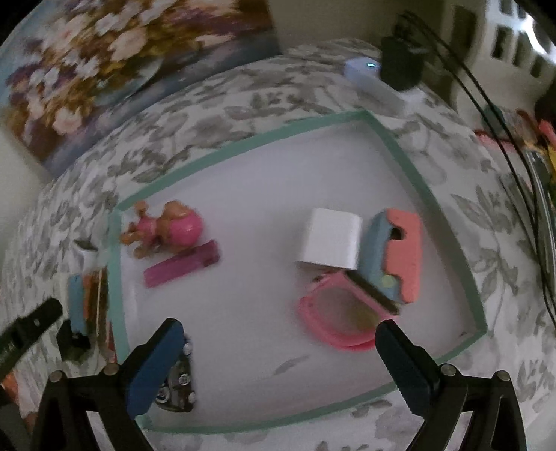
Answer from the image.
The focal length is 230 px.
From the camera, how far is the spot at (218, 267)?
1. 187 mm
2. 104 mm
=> 1
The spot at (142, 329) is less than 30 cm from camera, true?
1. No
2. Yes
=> 2
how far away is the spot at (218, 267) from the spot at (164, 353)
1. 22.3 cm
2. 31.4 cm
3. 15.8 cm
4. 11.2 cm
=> 4
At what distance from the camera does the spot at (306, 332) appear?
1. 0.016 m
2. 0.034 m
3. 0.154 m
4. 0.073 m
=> 3
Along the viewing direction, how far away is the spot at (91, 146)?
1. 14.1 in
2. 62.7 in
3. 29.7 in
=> 1
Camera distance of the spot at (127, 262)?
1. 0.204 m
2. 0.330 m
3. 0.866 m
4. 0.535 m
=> 1
